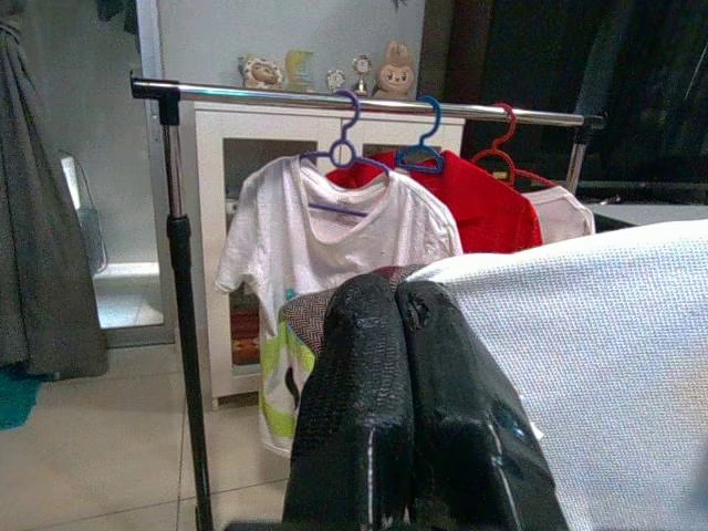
**Question:** Next, the distance between the spot at pixel 332,175 and the spot at pixel 143,68. Use cm.
**Answer:** 87.5

**Question:** how far apart the spot at pixel 277,79 and the spot at pixel 271,185
Use cm.
**Answer:** 72.4

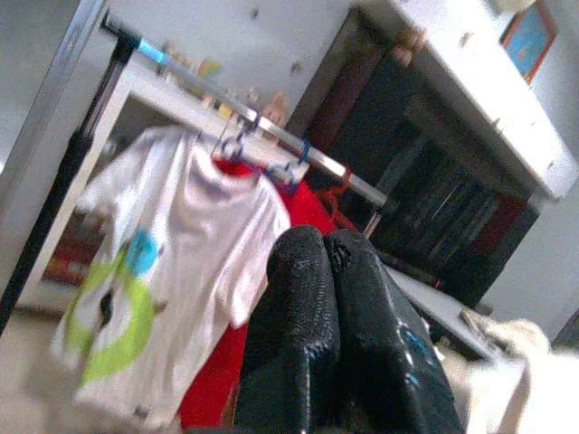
**Question:** Next, the distance between the spot at pixel 120,418 and the spot at pixel 78,22. Use cm.
**Answer:** 119.1

**Question:** how far apart the spot at pixel 177,102 and the spot at pixel 294,212
Use cm.
**Answer:** 56.9

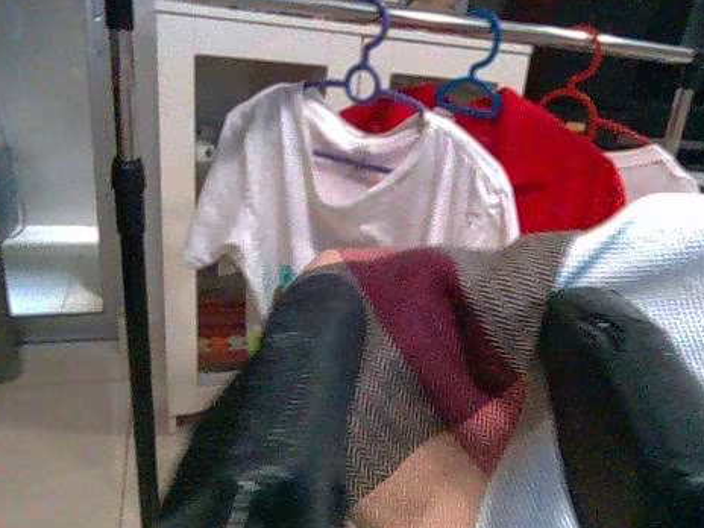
**Question:** Next, the distance between the spot at pixel 540,499 and the spot at pixel 340,84. Use cm.
**Answer:** 60.0

**Question:** how far apart the spot at pixel 653,354 and the spot at pixel 559,480
Use cm.
**Answer:** 3.8

